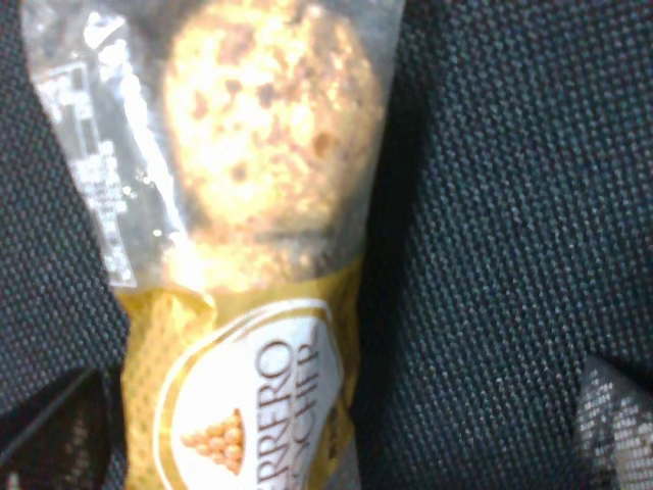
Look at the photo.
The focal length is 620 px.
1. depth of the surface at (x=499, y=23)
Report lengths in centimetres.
10.6cm
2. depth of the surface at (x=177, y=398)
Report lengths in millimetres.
85mm
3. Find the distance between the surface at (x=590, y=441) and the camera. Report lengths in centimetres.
11.1cm
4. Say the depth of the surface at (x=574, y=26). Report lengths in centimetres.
10.5cm
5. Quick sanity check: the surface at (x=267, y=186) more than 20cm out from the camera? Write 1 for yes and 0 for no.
0
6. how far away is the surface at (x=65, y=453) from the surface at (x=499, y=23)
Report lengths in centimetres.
9.7cm
